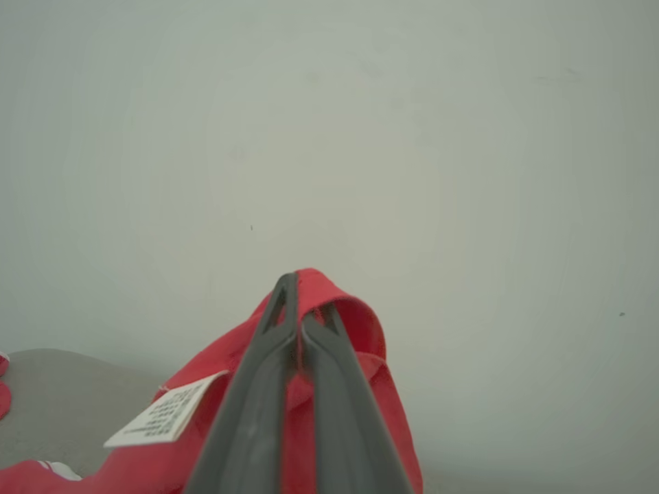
> Please report the distance between the lens and the spot at pixel (266, 73). Answer in inches. No need to be exact. Number only.
23
> What's the range from the camera to the spot at pixel (122, 178)? Answer in inches. No need to be exact. Number only.
27
> nearer the camera? the spot at pixel (21, 455) or the spot at pixel (591, 394)
spot at pixel (21, 455)
